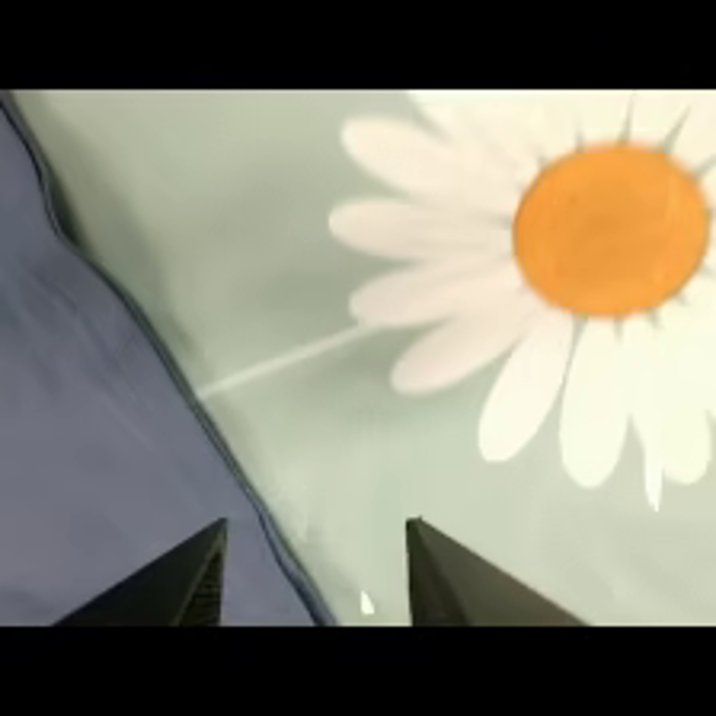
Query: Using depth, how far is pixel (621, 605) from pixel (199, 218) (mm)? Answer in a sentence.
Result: They're about 158 mm apart.
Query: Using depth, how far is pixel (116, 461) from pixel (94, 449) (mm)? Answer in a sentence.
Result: They're about 9 mm apart.
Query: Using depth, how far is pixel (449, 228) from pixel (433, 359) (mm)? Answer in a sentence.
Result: They're about 35 mm apart.
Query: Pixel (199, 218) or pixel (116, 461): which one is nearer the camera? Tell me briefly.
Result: Closer: pixel (199, 218)
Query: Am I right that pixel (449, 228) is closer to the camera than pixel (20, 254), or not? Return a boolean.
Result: True
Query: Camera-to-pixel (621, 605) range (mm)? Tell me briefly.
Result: About 206 mm from the camera.
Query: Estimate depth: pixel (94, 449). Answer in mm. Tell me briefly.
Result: Approximately 247 mm.
